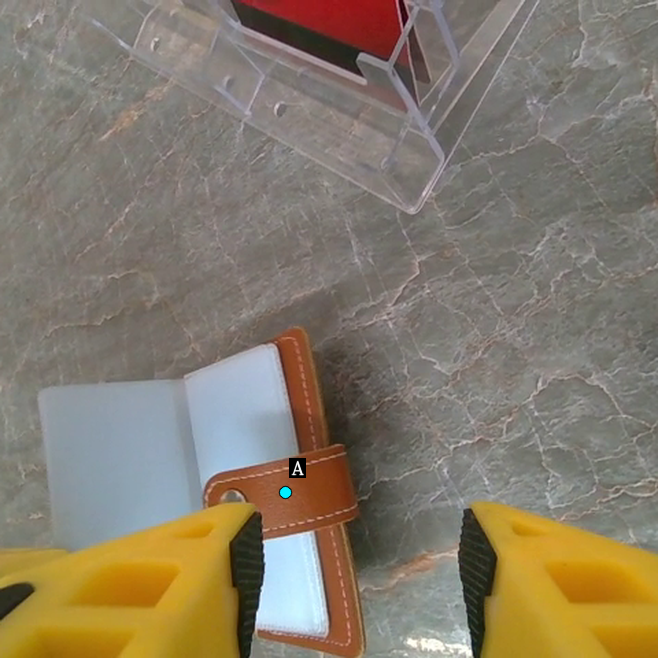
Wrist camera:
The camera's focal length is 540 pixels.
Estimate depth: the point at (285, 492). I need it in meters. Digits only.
0.154

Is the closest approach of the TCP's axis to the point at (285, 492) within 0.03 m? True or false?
false

